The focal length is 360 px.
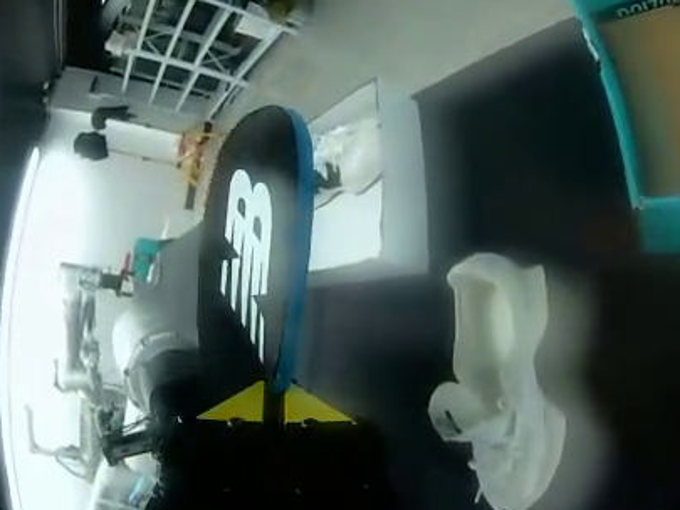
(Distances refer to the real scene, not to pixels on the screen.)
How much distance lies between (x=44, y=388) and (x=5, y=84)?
387.6 centimetres

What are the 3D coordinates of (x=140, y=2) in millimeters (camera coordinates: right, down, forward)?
(-2112, -2913, 2781)

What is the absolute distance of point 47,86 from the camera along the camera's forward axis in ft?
10.397

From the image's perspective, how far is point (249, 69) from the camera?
3835 millimetres

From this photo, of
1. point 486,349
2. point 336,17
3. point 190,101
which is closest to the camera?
point 486,349

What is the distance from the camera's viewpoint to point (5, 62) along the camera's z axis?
2.209 meters

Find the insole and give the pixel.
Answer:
(257,252)

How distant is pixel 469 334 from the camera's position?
0.344m

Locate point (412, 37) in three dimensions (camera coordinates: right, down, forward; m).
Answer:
(0.456, -1.208, 1.707)

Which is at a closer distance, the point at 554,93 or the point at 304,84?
the point at 554,93

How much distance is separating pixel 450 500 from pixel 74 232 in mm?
4594

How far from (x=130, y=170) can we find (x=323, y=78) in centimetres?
301.0

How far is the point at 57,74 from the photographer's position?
3263 millimetres

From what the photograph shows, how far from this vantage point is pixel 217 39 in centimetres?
341.8

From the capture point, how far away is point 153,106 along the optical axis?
411.4 cm

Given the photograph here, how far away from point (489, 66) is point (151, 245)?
2.849 metres

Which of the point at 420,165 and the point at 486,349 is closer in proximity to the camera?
the point at 486,349

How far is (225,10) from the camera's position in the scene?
2.669 m
